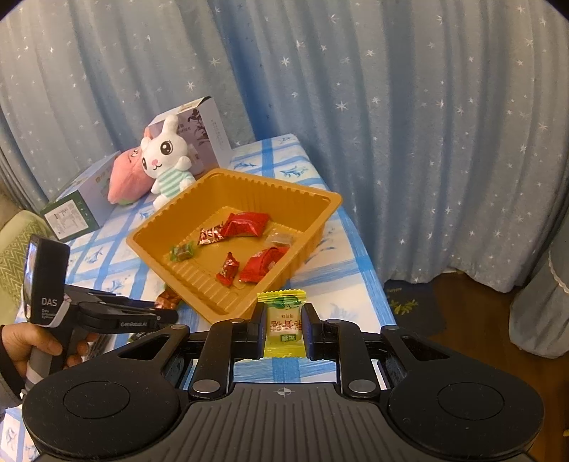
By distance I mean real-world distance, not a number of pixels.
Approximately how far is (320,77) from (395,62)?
20.5cm

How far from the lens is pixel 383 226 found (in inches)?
33.90

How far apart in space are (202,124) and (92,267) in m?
0.393

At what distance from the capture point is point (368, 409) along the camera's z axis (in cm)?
4.9

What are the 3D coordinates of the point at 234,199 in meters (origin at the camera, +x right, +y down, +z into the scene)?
(-0.086, -0.082, 0.466)

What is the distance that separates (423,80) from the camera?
1.831 ft

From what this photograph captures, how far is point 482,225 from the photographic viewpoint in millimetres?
851

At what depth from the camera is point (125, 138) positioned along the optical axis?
0.813 m

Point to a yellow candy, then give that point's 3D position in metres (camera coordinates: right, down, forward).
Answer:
(283, 327), at (0.000, 0.041, 0.130)

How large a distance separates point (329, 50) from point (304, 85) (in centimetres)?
12.4

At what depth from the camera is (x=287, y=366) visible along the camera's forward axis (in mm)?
254

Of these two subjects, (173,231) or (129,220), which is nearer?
(173,231)

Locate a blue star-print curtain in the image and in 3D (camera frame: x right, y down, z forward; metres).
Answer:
[391,124], at (0.289, -0.324, 0.618)

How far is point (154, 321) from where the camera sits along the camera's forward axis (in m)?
0.250

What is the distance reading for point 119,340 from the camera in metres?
0.320

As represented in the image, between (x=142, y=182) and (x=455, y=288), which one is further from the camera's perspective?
(x=455, y=288)

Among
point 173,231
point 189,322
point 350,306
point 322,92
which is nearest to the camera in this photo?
point 350,306

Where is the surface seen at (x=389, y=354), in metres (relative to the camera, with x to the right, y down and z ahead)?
(0.035, 0.035, 0.077)

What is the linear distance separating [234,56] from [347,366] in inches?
31.63
